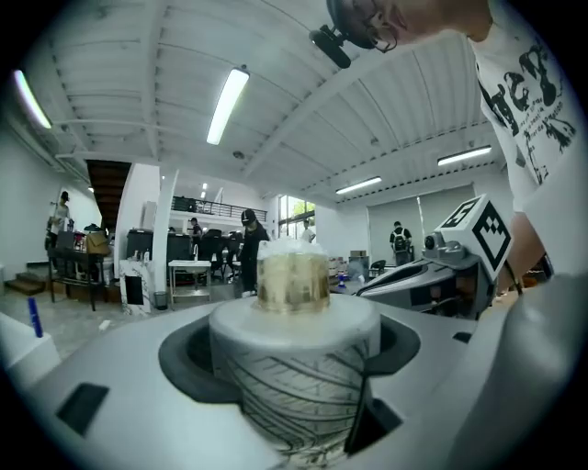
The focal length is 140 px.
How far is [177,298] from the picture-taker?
2220 millimetres

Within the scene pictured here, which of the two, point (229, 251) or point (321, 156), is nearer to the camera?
point (321, 156)

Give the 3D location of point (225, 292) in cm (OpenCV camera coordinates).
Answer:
(-154.8, 135.5, 282.7)

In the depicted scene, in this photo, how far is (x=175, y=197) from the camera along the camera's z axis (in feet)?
20.356

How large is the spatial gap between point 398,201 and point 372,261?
2.266 meters

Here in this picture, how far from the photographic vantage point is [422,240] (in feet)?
11.411

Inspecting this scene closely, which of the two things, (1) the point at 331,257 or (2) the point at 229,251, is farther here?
(1) the point at 331,257

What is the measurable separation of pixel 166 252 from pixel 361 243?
222.62 inches

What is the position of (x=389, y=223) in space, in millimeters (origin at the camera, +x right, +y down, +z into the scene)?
(3255, -318, 4218)

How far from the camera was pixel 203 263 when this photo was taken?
2303mm

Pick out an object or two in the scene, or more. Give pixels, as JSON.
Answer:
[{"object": "bottle", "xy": [294, 358]}]

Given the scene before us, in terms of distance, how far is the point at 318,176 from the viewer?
3619 millimetres

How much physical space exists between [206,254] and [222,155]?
7.102ft

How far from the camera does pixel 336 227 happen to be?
220.72 inches

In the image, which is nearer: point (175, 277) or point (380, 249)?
point (175, 277)

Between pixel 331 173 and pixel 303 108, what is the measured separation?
2128 millimetres

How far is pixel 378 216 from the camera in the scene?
447.5 cm

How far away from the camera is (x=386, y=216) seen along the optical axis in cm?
429.4
